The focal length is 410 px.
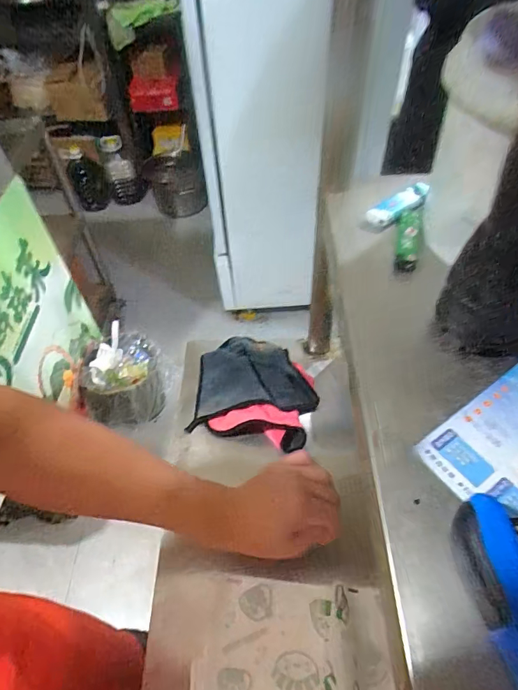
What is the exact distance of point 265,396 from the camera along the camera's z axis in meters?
0.587

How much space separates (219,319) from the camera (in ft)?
5.845

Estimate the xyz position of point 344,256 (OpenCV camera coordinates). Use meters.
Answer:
(0.080, -0.083, 0.388)

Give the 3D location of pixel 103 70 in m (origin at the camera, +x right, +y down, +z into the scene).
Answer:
(-0.640, -1.127, 1.697)

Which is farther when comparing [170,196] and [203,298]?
[170,196]

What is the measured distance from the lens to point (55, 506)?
354 mm

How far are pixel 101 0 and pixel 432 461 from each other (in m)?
1.922

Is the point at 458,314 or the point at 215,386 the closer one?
the point at 458,314

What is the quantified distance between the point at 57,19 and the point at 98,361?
1.228 meters

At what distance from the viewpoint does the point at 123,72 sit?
5.581 feet

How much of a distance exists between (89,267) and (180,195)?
2.074 ft

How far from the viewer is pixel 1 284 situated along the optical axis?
2.991 feet

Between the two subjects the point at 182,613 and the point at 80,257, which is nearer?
the point at 182,613

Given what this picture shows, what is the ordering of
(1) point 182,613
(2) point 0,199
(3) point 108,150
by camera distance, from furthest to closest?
1. (3) point 108,150
2. (2) point 0,199
3. (1) point 182,613

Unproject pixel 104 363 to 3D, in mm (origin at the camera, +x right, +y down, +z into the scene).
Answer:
(-475, 58, 1271)

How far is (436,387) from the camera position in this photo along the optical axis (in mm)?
294

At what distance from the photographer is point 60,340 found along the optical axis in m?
1.179

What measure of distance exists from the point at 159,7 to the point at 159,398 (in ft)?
5.057

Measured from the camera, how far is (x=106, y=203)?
6.911 ft

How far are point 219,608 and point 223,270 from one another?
1.304 m

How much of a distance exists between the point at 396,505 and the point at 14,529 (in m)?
1.366

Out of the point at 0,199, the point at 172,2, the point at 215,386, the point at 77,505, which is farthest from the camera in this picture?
the point at 172,2

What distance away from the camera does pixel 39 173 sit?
6.138 feet
